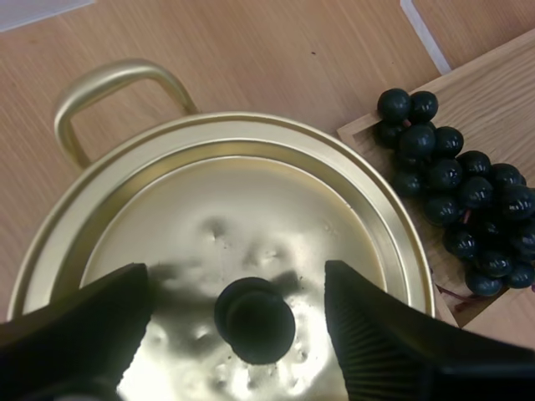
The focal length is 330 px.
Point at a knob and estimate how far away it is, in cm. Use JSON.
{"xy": [255, 319], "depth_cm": 10.7}
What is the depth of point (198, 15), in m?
0.22
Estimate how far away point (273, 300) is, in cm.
10.9
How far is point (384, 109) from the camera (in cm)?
20.4
